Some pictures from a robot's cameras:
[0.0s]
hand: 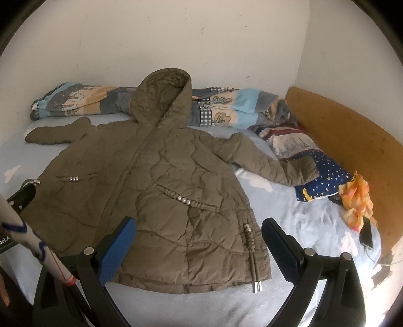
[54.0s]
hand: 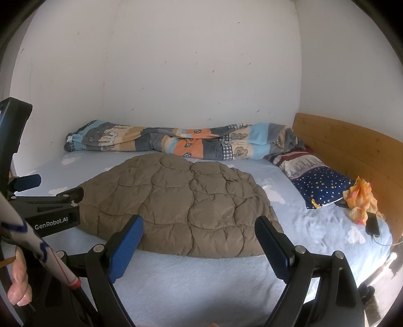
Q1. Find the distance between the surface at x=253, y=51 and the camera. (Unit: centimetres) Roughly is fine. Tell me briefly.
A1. Approximately 101 cm.

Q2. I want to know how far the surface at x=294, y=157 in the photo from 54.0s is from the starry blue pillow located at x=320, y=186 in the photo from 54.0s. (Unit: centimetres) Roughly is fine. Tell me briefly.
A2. I'd say 37 cm.

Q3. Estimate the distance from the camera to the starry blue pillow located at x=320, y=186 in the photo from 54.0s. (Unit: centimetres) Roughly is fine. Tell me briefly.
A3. About 54 cm.

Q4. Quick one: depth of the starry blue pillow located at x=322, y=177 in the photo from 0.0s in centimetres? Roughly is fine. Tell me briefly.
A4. It's roughly 45 cm from the lens.

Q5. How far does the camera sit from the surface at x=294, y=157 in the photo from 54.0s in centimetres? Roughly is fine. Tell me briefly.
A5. Looks like 86 cm.

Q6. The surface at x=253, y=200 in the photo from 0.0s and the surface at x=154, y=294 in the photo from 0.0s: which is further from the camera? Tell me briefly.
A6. the surface at x=253, y=200 in the photo from 0.0s

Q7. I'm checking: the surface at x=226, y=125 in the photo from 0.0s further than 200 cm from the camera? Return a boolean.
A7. False

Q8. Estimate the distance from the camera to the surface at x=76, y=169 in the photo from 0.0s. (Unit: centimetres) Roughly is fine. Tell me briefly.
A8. Approximately 28 cm.

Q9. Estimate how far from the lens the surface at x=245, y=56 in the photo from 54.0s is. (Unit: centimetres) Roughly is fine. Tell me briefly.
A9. It's about 104 cm away.

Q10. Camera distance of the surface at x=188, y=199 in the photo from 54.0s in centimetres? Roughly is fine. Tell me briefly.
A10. Estimated at 33 cm.

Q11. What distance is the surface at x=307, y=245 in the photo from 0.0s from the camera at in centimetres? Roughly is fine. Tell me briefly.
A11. About 28 cm from the camera.

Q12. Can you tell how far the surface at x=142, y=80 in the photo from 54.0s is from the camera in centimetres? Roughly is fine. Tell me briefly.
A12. Somewhere near 115 cm.

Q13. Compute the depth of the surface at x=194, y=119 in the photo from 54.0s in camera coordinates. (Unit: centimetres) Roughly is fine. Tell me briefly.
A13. I'd estimate 130 cm.

